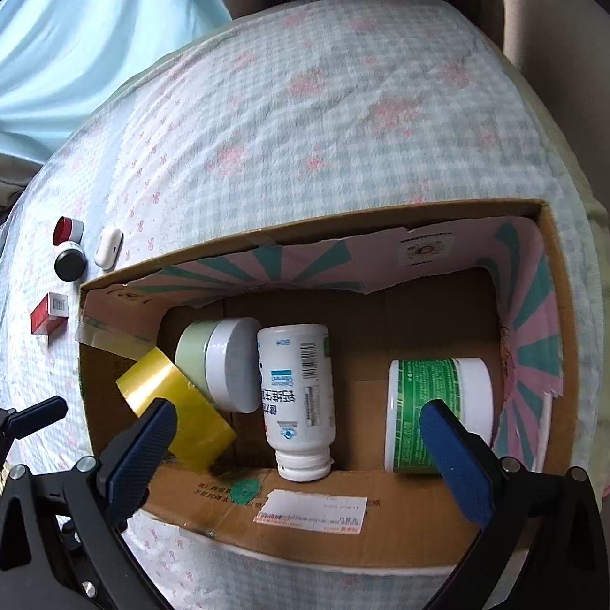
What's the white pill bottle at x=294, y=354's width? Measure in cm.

4.5 centimetres

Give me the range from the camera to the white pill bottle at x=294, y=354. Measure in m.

Approximately 0.175 metres.

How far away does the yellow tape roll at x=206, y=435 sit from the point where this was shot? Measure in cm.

Estimated at 17.2 centimetres.

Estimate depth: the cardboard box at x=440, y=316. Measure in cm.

18.2 centimetres from the camera.

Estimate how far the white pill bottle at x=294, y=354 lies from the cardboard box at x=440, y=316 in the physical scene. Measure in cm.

The distance is about 10.4 centimetres.

